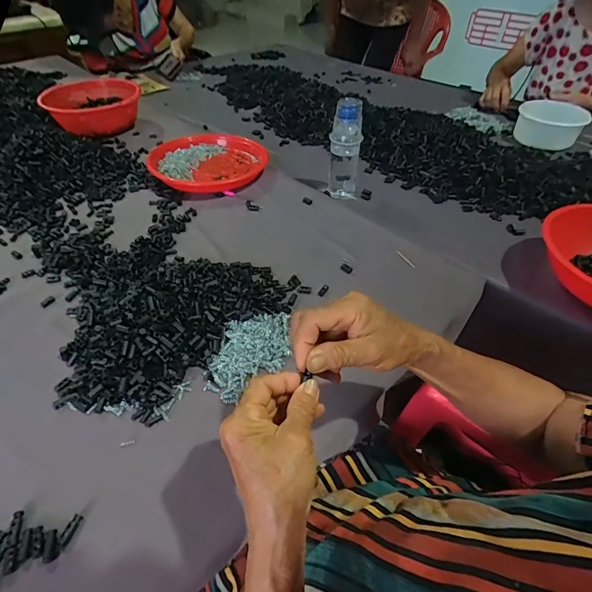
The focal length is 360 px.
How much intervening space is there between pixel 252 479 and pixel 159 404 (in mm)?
230

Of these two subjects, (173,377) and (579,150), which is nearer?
(173,377)

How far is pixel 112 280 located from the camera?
518 millimetres

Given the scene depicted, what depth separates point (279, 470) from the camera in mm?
230

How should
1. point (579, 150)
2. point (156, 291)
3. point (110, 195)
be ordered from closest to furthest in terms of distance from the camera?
point (156, 291) → point (110, 195) → point (579, 150)

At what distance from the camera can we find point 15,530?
0.331 m

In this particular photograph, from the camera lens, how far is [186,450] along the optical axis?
1.278 ft

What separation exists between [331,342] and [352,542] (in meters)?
0.176

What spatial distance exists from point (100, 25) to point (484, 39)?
191.0 cm

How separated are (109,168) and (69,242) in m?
0.243

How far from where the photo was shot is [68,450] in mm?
387

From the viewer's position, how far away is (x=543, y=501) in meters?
0.252

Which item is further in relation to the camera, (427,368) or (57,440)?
(57,440)

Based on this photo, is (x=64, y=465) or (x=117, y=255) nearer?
(x=64, y=465)

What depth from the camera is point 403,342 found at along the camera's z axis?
0.303 meters

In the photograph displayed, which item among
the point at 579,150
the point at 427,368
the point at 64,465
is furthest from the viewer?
the point at 579,150

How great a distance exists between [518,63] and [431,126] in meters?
0.566

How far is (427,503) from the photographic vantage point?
31.5cm

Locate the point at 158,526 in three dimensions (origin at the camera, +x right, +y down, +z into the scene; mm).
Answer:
(-130, 218, 344)

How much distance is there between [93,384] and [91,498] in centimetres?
12.2

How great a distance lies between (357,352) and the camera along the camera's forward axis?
0.954 ft

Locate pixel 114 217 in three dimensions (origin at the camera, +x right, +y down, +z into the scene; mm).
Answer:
(-341, -147, 681)

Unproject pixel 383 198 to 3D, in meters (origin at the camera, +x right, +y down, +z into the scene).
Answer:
(0.187, -0.207, 0.773)
